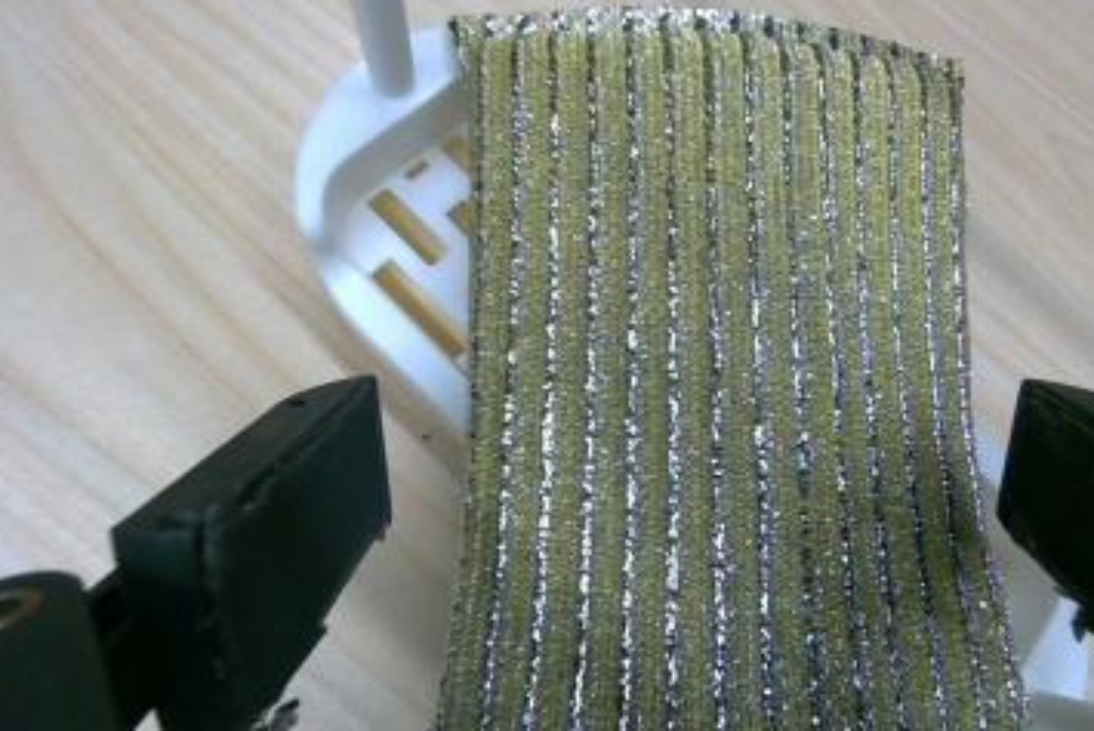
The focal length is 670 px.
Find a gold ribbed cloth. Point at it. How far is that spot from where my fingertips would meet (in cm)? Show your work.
Where the fingertips would meet: pixel (683, 399), depth ≈ 11.2 cm
Gold ribbed cloth: pixel (728, 575), depth ≈ 9.3 cm
Forward = object depth − fingertip depth = 9.3 − 11.2 = -1.9 cm
Right of the fingertips ≈ 0.5 cm
Down from the fingertips ≈ 2.3 cm
Total distance = √(forward² + right² + down²) = √((-1.9)² + 0.5² + 2.3²) = 3.0 cm
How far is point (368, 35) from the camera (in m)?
0.101
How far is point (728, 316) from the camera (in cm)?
10.0
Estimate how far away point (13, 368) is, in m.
0.118
